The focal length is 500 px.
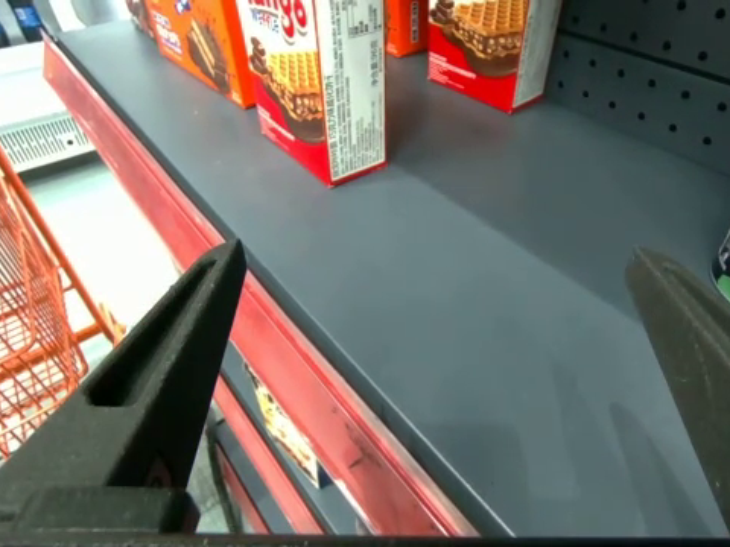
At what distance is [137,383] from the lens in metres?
0.087

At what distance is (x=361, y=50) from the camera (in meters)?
0.300

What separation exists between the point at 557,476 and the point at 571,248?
0.460 feet

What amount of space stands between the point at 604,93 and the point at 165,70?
1.352ft

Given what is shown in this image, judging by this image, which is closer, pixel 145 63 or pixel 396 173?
pixel 396 173

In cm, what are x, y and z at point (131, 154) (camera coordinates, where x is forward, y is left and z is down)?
(40.3, 18.2, -9.4)

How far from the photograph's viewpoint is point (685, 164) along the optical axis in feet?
1.120

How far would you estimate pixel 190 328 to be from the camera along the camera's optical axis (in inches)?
3.70

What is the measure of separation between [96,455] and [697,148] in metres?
0.432

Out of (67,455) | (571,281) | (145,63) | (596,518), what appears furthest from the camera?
(145,63)

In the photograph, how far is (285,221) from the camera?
31.6 cm

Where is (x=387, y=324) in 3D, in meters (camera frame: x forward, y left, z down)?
(0.250, -0.012, 0.026)

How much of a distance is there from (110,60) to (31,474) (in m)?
0.563

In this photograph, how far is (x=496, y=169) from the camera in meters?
0.349

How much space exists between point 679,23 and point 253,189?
1.098 ft

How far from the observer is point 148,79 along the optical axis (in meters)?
0.484

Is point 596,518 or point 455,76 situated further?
point 455,76

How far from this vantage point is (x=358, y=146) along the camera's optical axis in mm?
334

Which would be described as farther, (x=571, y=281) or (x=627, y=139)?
(x=627, y=139)

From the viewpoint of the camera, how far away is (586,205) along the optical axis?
31.1 centimetres

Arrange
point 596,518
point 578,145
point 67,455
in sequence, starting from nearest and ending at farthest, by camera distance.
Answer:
point 67,455, point 596,518, point 578,145

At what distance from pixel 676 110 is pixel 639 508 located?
0.322m

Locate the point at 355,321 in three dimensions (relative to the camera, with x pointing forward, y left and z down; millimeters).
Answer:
(253, 4, 24)
